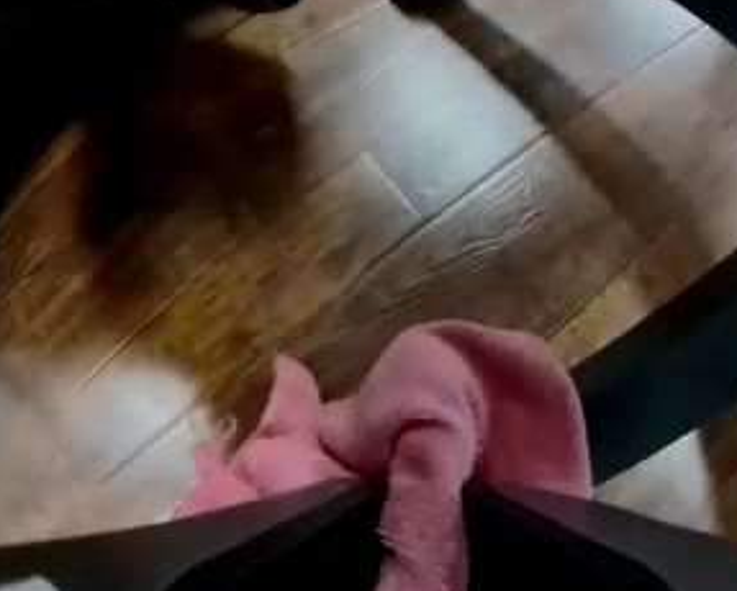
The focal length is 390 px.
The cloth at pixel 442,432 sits 11 centimetres from the camera.
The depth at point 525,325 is 22 centimetres.
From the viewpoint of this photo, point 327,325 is 23 centimetres away.
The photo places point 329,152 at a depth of 25 centimetres.
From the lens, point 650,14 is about 24 centimetres away.
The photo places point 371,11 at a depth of 26 centimetres.
